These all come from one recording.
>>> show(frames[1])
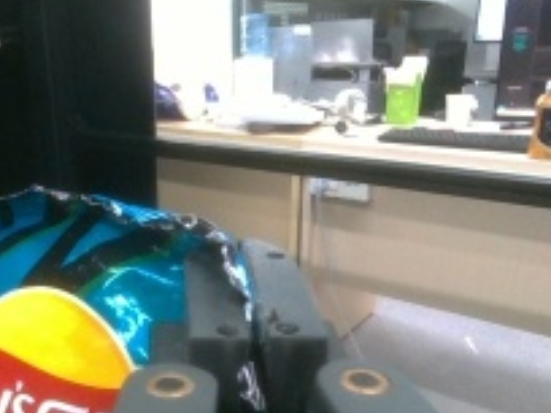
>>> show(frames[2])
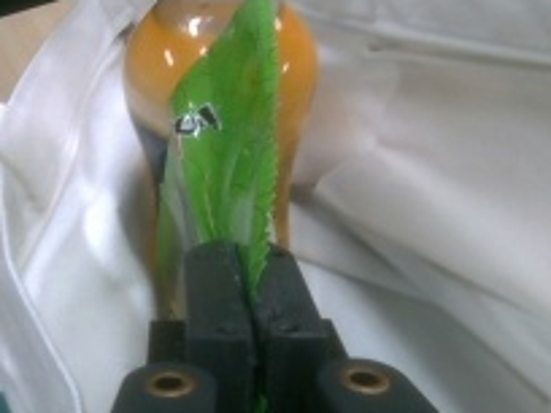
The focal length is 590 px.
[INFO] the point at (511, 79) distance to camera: 0.23 metres
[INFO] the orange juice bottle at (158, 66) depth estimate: 0.17 metres
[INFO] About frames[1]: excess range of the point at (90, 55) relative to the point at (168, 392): 1.26 metres
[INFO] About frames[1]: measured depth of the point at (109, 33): 1.30 metres
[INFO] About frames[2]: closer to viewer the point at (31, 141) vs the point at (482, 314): the point at (31, 141)
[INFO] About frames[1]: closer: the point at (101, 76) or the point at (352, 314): the point at (101, 76)
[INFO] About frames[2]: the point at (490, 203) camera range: 0.28 metres
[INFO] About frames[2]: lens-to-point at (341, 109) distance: 0.30 metres
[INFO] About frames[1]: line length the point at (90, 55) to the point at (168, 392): 1.38 metres
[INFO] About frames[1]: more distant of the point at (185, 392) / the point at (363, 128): the point at (363, 128)
